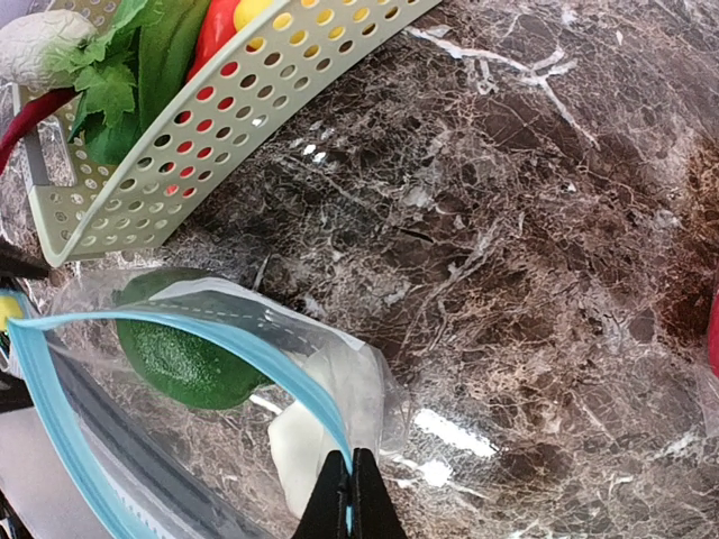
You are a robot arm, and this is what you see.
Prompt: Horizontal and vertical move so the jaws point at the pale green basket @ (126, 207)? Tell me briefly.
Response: Approximately 116 millimeters to the left and 41 millimeters up.

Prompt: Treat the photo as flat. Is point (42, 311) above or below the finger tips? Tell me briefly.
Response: Point (42, 311) appears above the finger tips in the photo.

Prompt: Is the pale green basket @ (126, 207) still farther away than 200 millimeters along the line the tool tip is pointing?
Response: no

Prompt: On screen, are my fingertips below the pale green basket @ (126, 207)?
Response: Yes.

